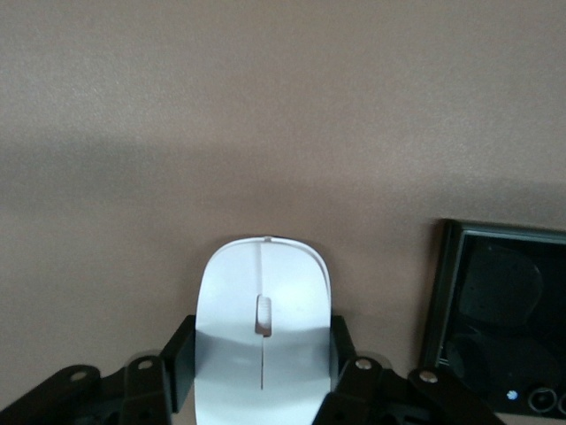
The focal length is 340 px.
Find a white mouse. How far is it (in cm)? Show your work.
Location: (262, 344)
Opposite edges: (196, 330), (329, 330)
Span in pixels = 329 - 196 = 133 px
Real span ~ 5.4 cm
Distance from the camera = focal length * real span / span in pixels = 340 * 5.4 / 133 = 13.8 cm
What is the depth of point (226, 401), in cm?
14.1
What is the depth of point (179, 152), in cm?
14.7
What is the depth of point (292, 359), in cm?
13.8
